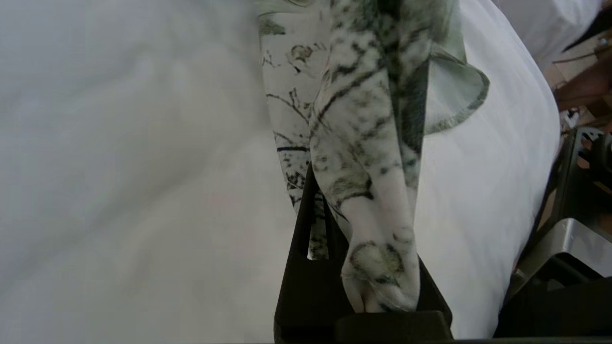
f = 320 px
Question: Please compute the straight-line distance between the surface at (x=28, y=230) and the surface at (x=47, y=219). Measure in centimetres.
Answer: About 0.9 cm.

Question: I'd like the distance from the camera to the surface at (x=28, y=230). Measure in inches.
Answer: About 6.1 in.

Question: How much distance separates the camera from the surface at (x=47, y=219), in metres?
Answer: About 0.160 m.

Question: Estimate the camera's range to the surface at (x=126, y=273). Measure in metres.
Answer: About 0.167 m.

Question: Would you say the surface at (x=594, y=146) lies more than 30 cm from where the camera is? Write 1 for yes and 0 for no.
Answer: 1

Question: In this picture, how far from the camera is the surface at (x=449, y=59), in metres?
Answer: About 0.336 m.

